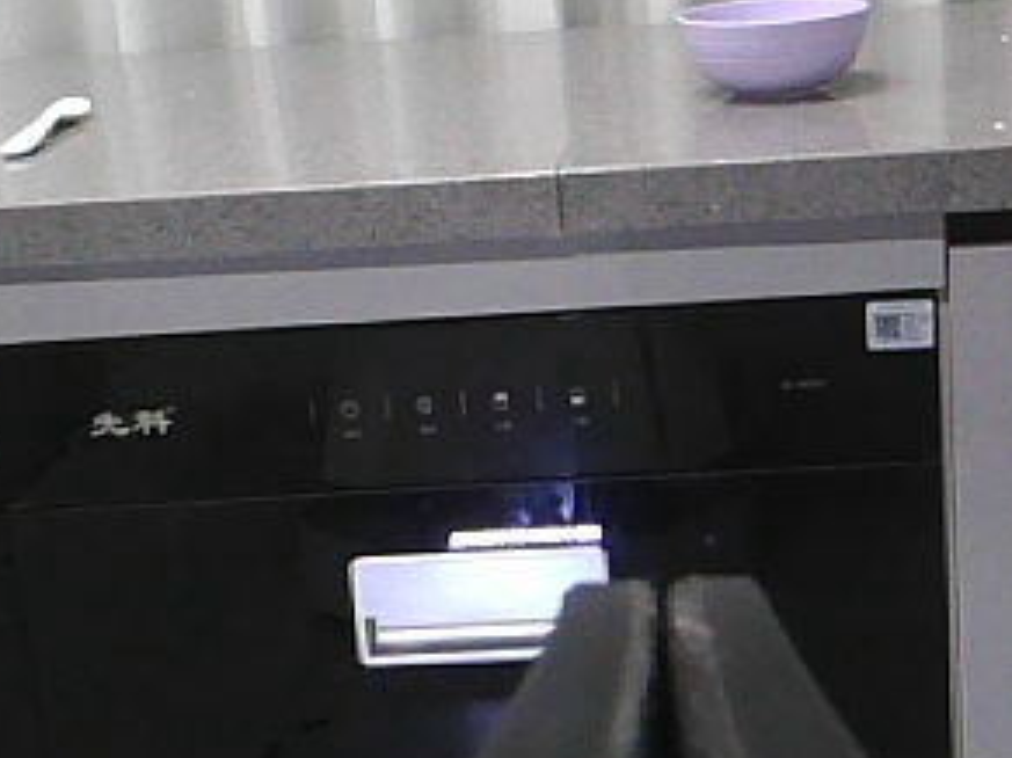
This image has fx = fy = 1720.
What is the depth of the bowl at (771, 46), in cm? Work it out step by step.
Real size: about 11.1 cm
Edge pixels: (690, 46), (857, 46)
Apparent size = 857 - 690 = 167 px
Distance from the camera = focal length * real size / apparent size = 1720 * 11.1 / 167 = 114.3 cm
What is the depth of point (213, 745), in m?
1.119
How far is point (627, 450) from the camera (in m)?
1.054
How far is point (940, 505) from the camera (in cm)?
105.6
